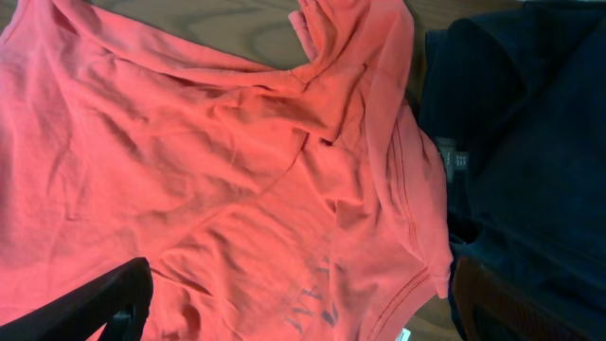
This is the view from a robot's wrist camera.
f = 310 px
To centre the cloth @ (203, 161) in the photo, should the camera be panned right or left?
Left
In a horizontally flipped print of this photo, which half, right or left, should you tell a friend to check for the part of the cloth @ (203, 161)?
Right
